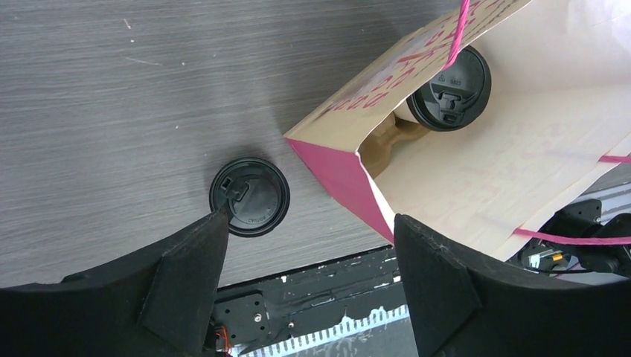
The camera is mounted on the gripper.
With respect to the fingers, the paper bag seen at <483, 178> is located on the right.
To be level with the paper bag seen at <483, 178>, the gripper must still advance 9 cm.
